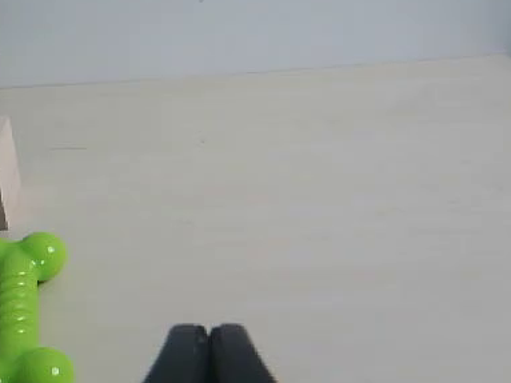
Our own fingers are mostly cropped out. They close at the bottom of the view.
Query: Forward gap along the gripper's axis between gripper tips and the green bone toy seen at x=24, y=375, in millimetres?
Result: 160 millimetres.
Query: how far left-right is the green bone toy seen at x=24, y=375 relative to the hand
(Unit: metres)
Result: 0.08 metres left.
